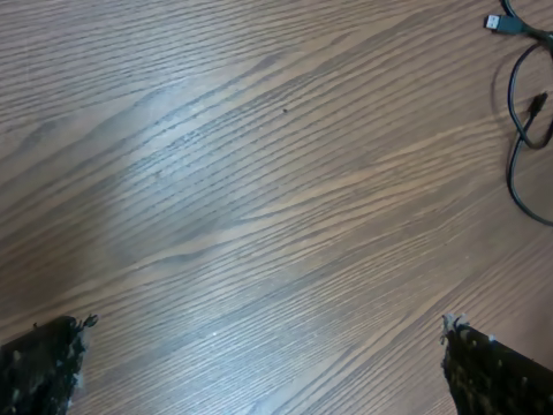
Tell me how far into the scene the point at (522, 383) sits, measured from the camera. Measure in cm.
6.9 centimeters

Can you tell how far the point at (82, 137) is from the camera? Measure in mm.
270 millimeters

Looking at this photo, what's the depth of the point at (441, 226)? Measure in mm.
399 millimeters

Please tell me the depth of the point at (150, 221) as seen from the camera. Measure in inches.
11.5 inches

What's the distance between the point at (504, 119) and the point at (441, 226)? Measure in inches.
5.6 inches

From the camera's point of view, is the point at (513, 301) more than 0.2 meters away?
yes

